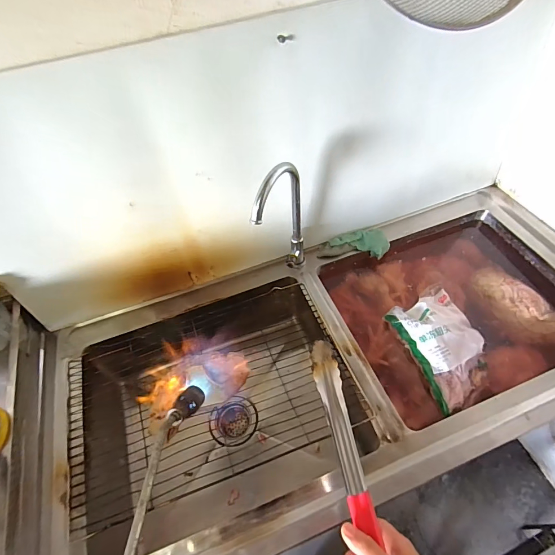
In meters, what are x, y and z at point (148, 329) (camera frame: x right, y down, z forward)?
(-0.291, 0.118, 0.782)

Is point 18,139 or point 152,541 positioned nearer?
point 18,139

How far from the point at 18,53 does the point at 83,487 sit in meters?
0.68

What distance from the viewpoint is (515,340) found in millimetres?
778

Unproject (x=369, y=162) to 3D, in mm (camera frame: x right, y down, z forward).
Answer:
(204, -254, 767)

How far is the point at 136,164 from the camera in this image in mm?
604

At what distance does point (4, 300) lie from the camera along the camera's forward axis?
28.48 inches

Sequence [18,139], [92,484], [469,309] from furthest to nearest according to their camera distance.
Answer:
[469,309], [92,484], [18,139]

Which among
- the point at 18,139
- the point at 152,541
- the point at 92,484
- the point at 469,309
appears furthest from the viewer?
the point at 469,309

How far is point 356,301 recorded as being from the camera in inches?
34.85

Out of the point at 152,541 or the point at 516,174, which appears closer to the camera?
the point at 152,541

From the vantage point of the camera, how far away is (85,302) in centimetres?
77.5

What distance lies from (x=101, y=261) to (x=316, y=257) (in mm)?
482

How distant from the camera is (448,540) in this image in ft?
3.73

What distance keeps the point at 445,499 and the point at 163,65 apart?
1.49 metres

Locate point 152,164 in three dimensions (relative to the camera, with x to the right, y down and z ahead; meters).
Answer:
(-0.221, -0.200, 0.612)

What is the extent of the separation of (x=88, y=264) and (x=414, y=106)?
747mm

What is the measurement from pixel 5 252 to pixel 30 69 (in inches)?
12.90

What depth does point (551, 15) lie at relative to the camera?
719 mm

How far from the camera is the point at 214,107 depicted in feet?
1.89

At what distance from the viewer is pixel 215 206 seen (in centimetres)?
69.4

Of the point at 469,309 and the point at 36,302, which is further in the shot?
the point at 469,309

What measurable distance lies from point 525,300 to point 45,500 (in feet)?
3.37
